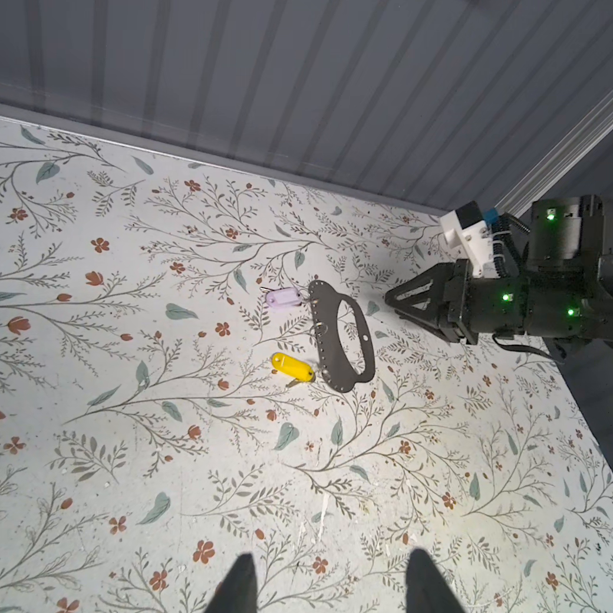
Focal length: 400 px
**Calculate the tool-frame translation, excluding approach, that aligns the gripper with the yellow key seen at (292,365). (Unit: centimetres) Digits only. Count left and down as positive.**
+4, +13

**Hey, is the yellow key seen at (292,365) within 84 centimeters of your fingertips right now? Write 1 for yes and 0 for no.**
1

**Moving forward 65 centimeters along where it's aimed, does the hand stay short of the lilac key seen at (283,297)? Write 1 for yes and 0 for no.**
0

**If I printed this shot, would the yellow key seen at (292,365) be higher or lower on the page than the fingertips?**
higher

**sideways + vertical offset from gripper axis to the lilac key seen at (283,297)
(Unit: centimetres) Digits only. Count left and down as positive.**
+6, +8

